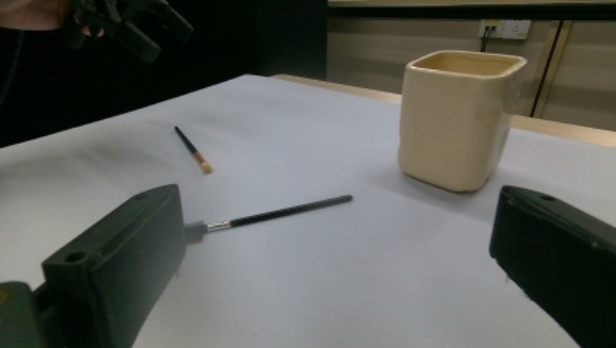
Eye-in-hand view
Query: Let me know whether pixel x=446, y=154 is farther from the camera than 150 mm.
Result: Yep.
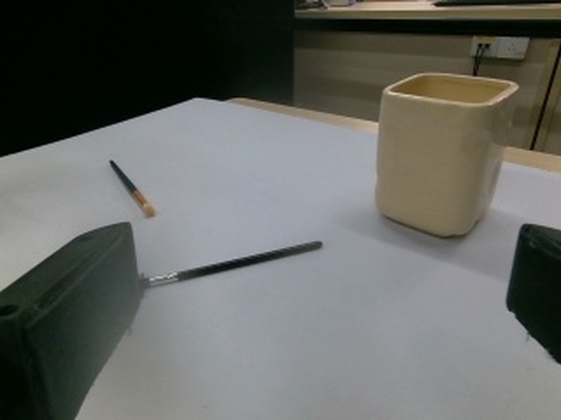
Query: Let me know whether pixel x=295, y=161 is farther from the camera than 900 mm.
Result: Nope.
